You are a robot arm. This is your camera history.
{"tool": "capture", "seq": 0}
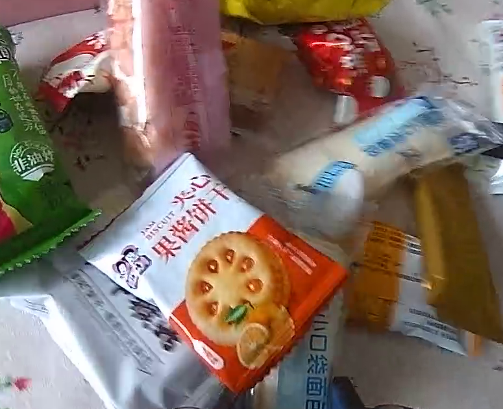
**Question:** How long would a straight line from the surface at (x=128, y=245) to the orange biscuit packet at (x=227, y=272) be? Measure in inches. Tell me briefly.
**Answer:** Best guess: 1.4 inches.

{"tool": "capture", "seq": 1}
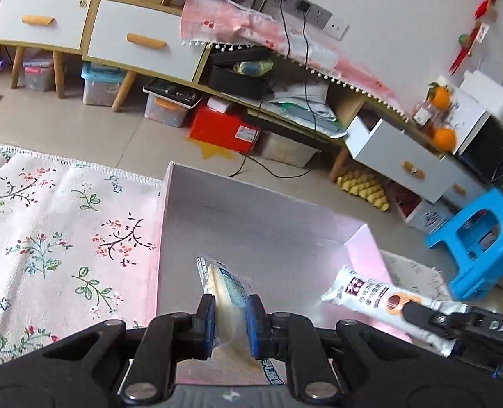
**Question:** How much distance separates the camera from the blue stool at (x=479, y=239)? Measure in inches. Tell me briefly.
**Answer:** About 51.7 inches.

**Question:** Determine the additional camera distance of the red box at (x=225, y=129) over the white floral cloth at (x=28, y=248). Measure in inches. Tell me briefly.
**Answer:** Close to 32.3 inches.

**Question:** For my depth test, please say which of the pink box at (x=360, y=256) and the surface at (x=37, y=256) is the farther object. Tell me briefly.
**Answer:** I'd go with the pink box at (x=360, y=256).

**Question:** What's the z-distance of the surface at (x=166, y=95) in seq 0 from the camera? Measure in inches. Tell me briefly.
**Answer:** Roughly 6.5 inches from the viewpoint.

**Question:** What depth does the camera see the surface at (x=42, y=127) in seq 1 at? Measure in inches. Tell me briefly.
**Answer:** It's roughly 30.0 inches from the lens.

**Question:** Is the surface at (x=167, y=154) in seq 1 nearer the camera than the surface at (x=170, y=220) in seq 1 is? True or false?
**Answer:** False.

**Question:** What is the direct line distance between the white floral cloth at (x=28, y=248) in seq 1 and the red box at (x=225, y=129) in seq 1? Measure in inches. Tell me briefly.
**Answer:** About 34.4 inches apart.

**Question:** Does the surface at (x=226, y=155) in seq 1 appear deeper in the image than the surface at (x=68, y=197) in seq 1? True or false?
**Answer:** True.

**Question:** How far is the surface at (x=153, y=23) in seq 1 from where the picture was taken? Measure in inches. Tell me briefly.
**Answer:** I'd estimate 29.6 inches.

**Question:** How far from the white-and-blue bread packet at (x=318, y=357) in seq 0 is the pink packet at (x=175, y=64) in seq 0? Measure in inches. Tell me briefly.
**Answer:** roughly 4.4 inches

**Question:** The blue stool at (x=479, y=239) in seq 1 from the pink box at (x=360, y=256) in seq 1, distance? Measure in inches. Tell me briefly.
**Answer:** Around 57.8 inches.

